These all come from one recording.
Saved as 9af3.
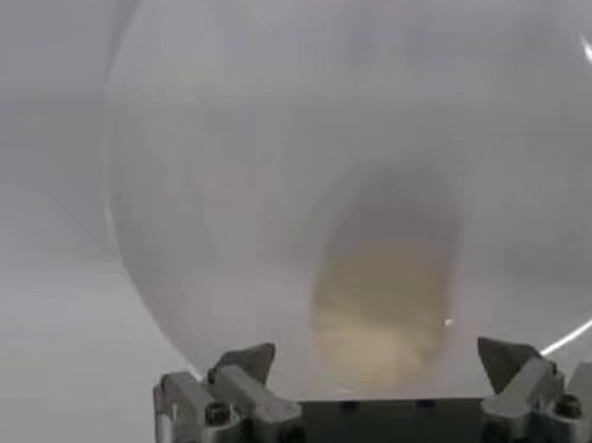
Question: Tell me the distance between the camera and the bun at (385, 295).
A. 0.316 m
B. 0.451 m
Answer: A

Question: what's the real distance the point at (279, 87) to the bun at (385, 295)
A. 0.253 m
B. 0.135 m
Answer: B

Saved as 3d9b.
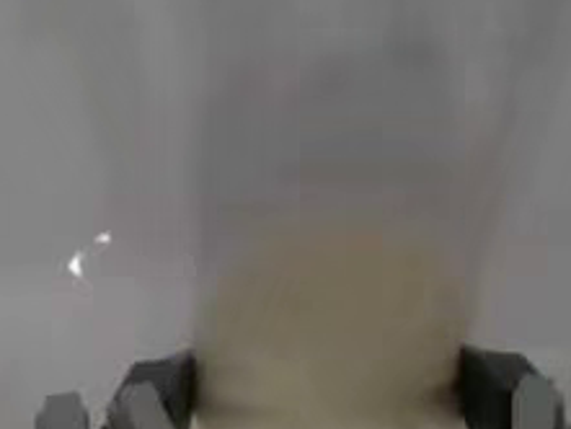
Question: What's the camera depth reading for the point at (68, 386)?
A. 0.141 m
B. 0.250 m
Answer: B

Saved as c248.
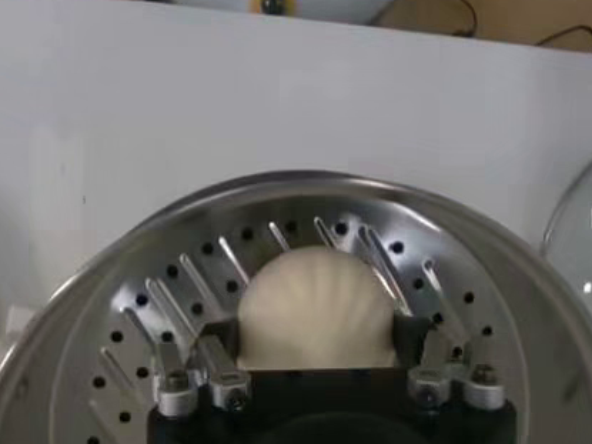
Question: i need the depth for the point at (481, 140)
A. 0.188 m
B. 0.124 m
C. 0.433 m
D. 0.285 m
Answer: C

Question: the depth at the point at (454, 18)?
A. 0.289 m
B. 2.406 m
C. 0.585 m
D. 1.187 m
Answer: D

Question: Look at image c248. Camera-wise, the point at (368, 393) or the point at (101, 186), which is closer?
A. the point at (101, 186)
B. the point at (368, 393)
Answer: B

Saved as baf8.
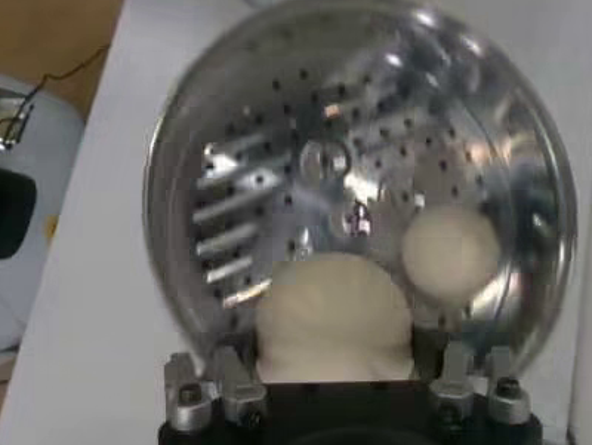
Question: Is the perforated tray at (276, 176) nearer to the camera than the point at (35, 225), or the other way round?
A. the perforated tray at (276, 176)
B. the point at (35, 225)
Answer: A

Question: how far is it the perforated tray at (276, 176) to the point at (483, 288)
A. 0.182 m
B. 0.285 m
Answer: A

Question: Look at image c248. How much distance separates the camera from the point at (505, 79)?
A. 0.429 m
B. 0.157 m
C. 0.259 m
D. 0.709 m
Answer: A

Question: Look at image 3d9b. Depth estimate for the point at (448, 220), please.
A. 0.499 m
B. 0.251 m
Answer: B

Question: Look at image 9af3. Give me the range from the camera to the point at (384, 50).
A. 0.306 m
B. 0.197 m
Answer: A

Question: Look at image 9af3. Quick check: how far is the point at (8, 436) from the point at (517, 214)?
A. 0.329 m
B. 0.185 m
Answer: A

